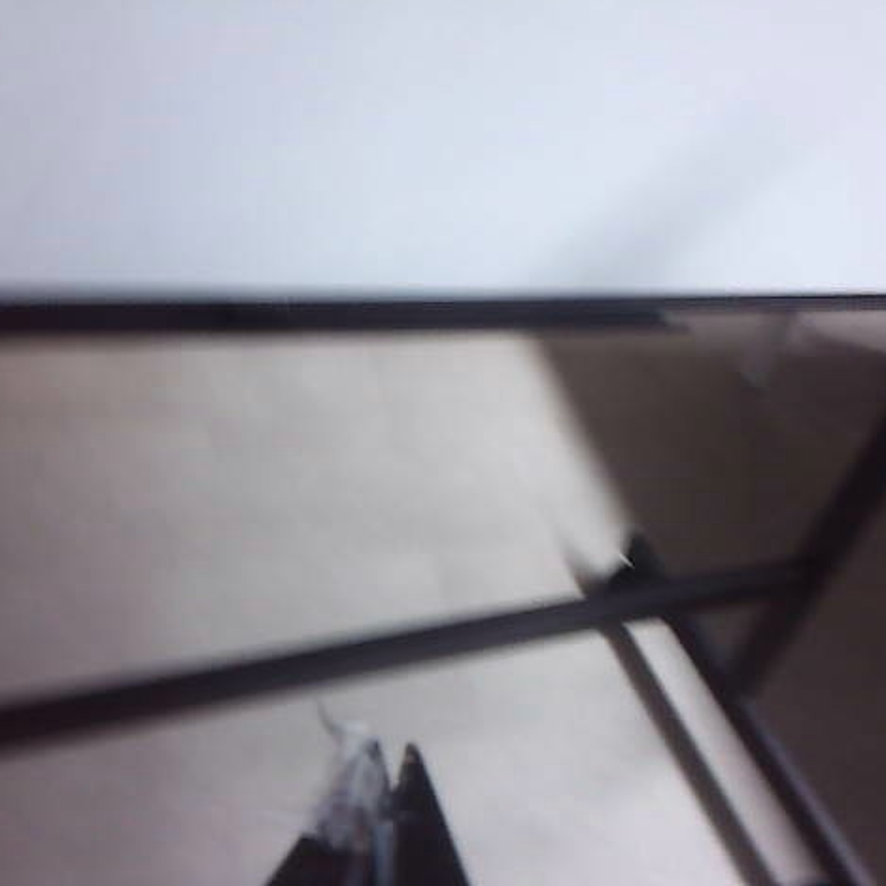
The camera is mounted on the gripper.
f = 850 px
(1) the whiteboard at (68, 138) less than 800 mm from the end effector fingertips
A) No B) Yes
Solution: B
